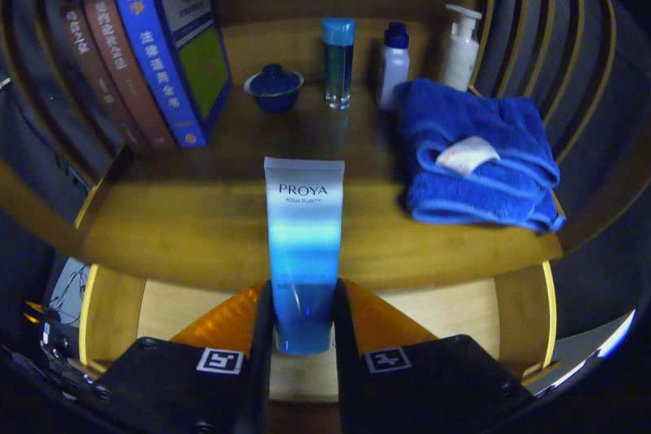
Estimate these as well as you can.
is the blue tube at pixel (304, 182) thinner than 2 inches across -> yes
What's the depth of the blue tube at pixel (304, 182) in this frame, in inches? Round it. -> 4 inches
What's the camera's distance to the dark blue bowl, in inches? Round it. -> 13 inches
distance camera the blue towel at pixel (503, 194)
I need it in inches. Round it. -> 7 inches
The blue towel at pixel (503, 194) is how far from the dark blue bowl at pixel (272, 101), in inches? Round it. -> 11 inches
